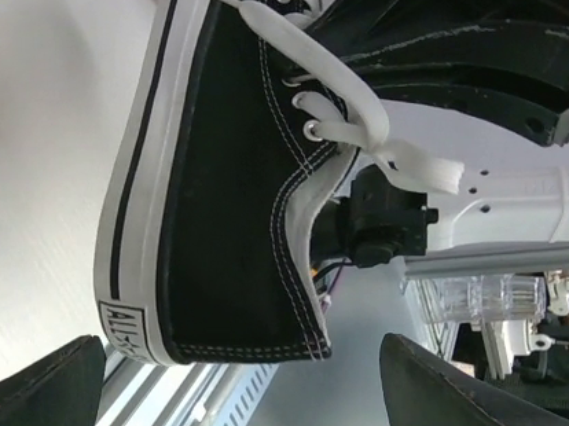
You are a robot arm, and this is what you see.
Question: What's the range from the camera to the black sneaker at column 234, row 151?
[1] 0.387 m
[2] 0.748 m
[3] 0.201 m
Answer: [3] 0.201 m

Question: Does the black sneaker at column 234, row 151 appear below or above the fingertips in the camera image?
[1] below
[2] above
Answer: [2] above

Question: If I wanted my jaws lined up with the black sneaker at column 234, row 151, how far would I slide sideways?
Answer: left 0.003 m

